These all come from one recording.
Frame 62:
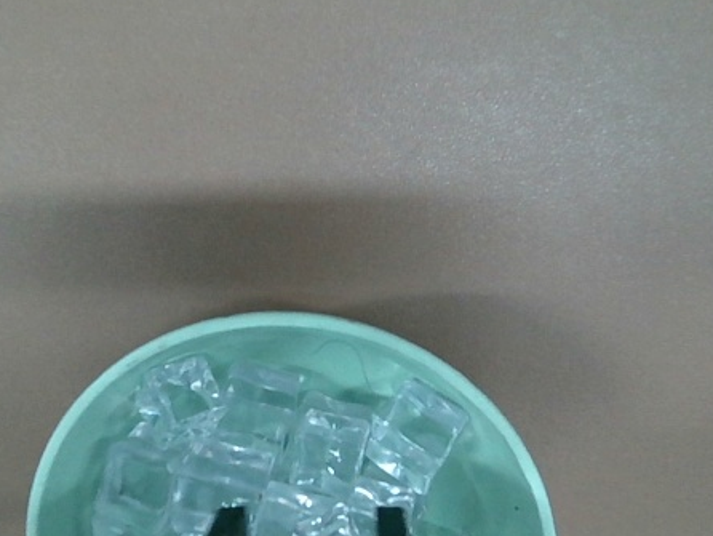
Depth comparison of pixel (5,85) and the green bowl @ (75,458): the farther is pixel (5,85).
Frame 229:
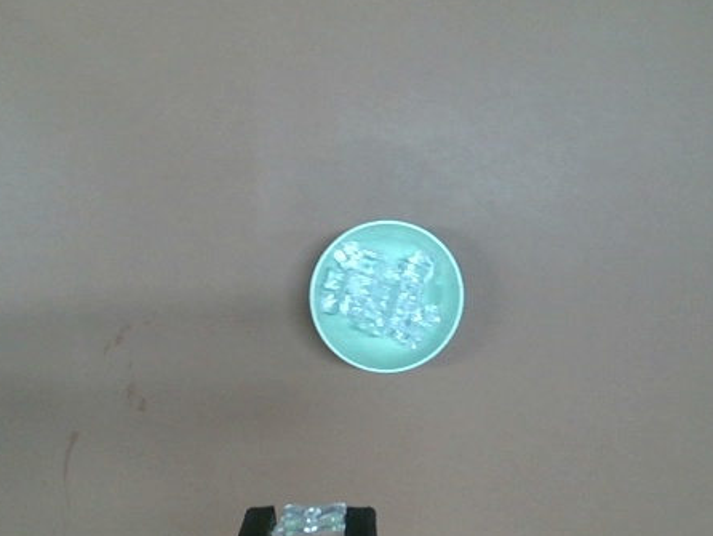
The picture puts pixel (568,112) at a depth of 0.583 meters.
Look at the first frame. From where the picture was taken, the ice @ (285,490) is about 0.175 meters away.
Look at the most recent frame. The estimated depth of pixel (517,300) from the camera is 0.595 meters.
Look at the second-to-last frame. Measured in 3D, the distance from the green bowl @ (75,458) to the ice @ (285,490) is 0.058 meters.
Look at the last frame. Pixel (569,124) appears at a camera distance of 0.584 meters.
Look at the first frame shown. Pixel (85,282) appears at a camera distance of 0.197 meters.
